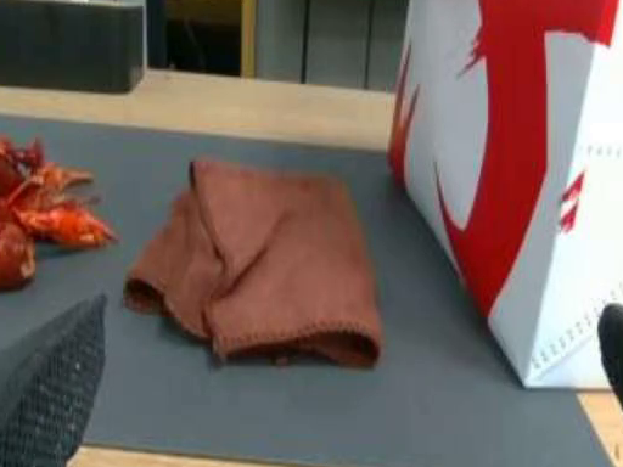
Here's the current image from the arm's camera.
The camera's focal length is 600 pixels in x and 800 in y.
Of pixel (481, 54) and pixel (237, 9), which one is farther from the camera?
Answer: The farther one is pixel (237, 9).
The rust-brown towel at (262, 265) is how far from the camera?
Answer: It's 33.4 cm away.
Could you tell me how far apart pixel (480, 389) and the rust-brown towel at (262, 265) really are?
Answer: About 12.7 cm apart.
In three-dimensional space, how far apart are pixel (365, 6) and pixel (233, 380)?
Answer: Close to 244.6 cm.
